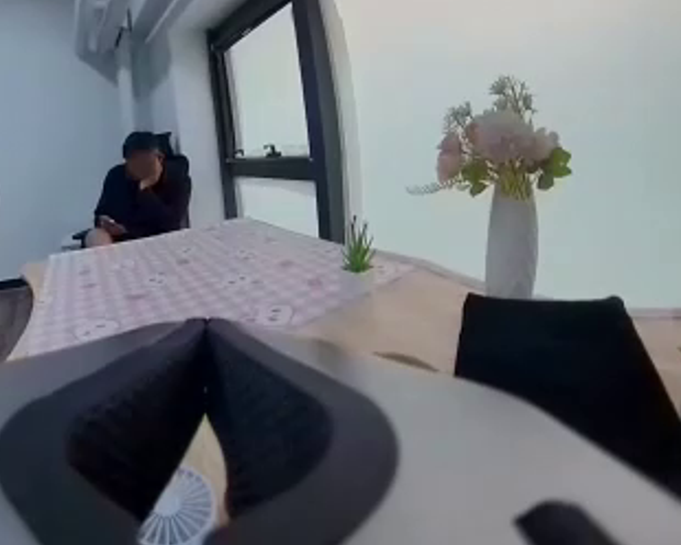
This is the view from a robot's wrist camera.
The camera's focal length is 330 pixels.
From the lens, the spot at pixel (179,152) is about 177.7 centimetres away.
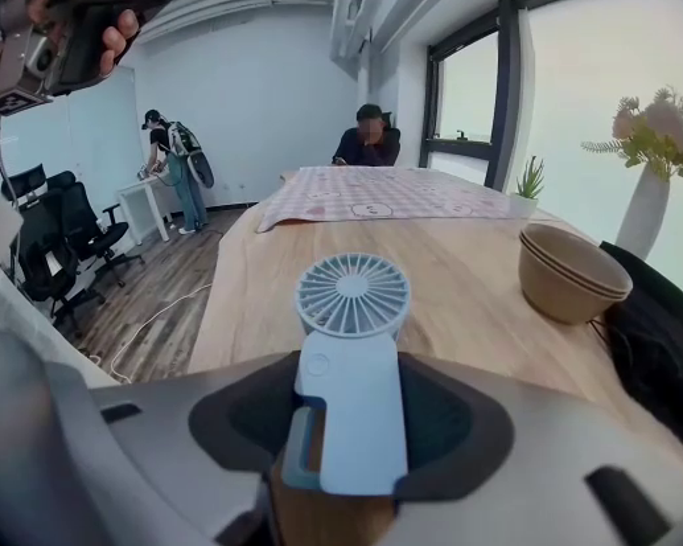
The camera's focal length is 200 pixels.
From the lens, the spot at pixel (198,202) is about 215.6 centimetres away.
